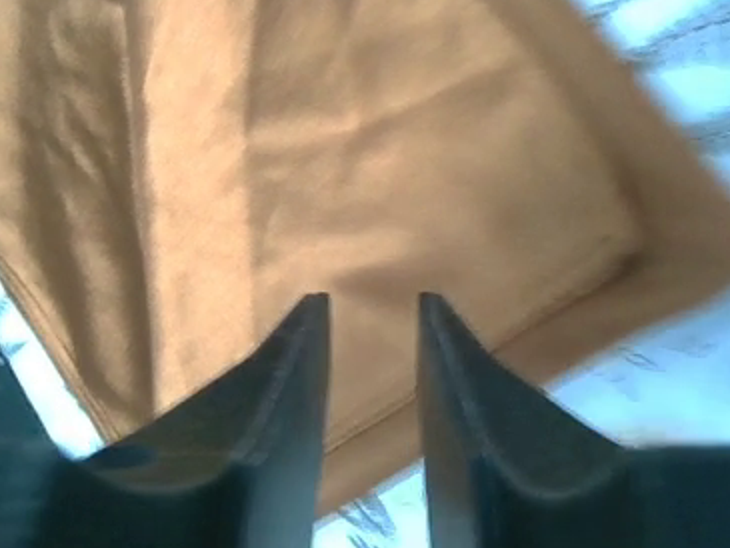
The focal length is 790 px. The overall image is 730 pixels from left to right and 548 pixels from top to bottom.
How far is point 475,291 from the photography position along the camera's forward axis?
18.9 cm

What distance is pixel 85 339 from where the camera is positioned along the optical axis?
0.294 m

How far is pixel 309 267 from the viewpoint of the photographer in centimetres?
22.0

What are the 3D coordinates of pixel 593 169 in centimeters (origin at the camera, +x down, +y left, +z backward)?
(-2.2, -4.8, -16.4)

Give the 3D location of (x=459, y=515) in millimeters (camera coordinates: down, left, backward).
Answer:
(27, -11, -92)

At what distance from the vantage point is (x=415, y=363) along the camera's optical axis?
207 millimetres

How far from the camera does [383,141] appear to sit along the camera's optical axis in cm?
19.3

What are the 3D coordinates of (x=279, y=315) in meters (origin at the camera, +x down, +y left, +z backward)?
(0.012, 0.025, -0.232)

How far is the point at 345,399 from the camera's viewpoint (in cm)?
22.5

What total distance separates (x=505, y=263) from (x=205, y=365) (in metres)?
0.118

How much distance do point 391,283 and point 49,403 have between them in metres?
0.195

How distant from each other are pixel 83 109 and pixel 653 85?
7.15 inches

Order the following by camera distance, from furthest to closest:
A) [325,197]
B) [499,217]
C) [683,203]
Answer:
[325,197] → [499,217] → [683,203]

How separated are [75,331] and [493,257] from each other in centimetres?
17.9

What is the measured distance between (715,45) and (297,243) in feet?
0.389

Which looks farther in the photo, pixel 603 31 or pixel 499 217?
pixel 499 217

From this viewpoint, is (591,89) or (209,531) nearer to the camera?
(209,531)

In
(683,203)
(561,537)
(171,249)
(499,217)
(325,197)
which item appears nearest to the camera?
(561,537)

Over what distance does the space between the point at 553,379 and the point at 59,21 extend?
189 millimetres

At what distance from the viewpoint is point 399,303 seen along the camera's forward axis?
204 mm

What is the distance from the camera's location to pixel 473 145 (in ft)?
0.588

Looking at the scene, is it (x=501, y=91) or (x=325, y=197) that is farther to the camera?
(x=325, y=197)

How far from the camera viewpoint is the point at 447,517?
0.109m
